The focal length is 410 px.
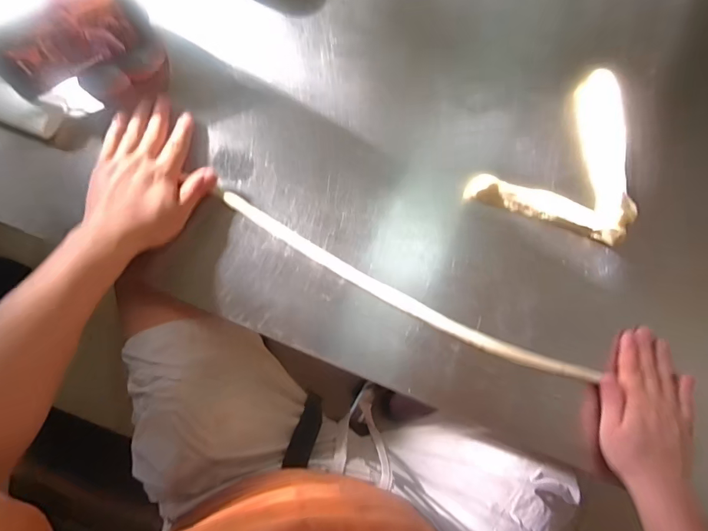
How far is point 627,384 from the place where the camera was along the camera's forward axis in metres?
0.507

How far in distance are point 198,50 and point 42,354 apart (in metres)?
0.399

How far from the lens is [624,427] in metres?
0.488

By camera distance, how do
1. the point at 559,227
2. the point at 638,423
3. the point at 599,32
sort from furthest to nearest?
the point at 599,32, the point at 559,227, the point at 638,423

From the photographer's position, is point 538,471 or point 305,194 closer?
point 305,194

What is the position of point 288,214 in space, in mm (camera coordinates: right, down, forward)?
(-81, -63, 515)

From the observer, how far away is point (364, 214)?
525mm

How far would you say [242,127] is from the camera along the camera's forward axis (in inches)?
20.68

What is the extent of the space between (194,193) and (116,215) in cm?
8.4

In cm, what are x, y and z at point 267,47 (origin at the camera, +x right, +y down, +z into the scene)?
(-11.4, -28.7, 54.6)

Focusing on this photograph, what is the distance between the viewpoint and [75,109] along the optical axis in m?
0.509

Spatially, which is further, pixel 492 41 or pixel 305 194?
pixel 492 41

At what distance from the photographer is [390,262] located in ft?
1.693

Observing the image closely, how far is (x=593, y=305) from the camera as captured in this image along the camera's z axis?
55.7cm

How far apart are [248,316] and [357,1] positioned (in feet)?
1.471

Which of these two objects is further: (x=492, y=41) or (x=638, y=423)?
(x=492, y=41)

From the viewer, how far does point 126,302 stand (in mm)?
569

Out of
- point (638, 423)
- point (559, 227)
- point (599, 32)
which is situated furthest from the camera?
point (599, 32)

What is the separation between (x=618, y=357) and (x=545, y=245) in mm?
167

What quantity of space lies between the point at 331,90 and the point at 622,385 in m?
0.524

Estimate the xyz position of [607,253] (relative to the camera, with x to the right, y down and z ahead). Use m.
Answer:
(0.335, -0.016, 0.548)

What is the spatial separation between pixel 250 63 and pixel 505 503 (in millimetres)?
682

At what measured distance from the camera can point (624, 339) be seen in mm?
534
